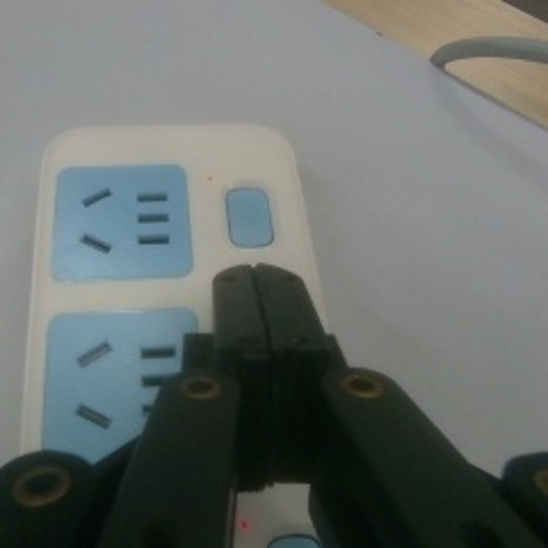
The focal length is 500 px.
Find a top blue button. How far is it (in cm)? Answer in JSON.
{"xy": [247, 218], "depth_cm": 13.1}
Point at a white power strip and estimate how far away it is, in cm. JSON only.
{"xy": [167, 284], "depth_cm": 12.1}
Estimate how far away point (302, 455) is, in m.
0.079
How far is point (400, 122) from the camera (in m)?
0.188
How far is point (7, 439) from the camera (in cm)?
13.1
